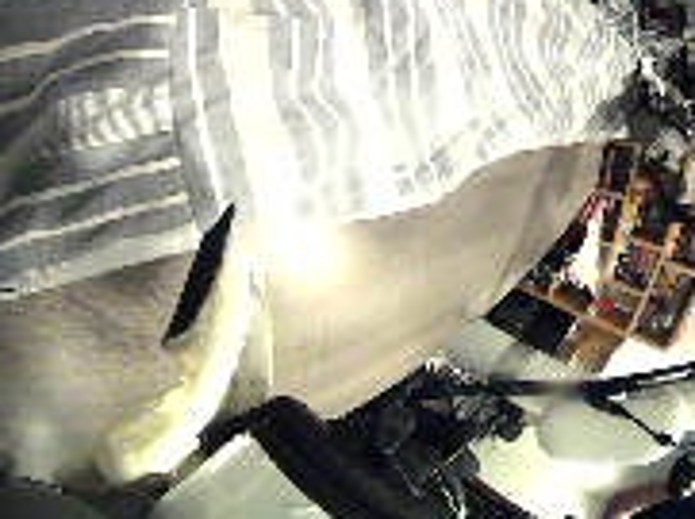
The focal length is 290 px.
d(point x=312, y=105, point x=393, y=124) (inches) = 2.1
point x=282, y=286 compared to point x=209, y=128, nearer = point x=209, y=128
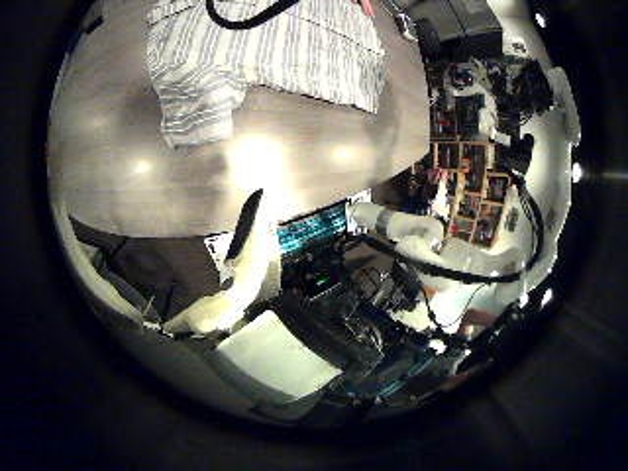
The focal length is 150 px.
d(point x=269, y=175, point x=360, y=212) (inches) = 14.3
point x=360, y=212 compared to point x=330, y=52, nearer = point x=330, y=52
